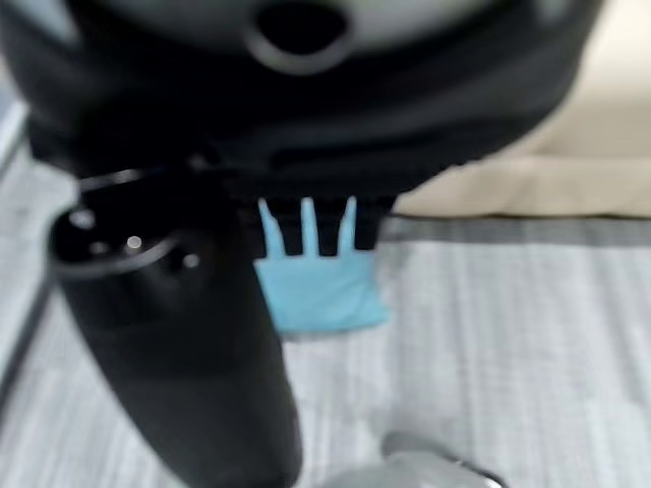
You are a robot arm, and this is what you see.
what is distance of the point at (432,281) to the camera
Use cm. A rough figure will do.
66 cm

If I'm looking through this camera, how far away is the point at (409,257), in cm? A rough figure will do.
69 cm

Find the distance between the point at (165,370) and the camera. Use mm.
76 mm

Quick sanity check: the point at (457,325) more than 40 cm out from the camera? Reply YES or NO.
YES

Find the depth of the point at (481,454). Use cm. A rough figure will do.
51 cm

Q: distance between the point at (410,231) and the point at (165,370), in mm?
689 mm

